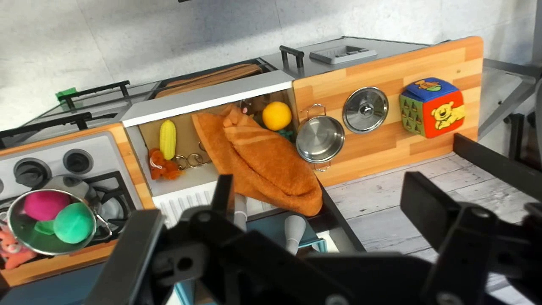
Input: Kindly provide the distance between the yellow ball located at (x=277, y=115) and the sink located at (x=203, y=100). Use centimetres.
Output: 14.6 centimetres
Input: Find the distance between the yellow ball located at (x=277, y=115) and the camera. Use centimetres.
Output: 61.7 centimetres
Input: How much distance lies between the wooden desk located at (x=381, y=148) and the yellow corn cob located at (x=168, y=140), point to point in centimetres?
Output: 43.5 centimetres
